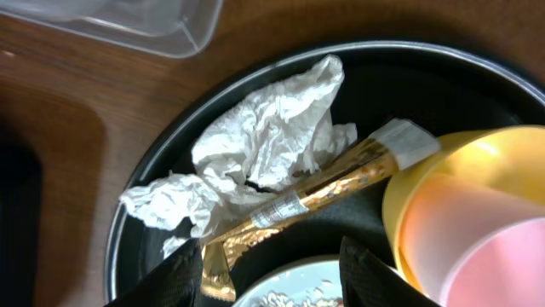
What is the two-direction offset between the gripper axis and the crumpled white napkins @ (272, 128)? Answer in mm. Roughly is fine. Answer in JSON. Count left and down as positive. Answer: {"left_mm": -1, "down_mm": -13}
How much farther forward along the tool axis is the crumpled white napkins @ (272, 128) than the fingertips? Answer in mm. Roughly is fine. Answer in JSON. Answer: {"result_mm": 84}
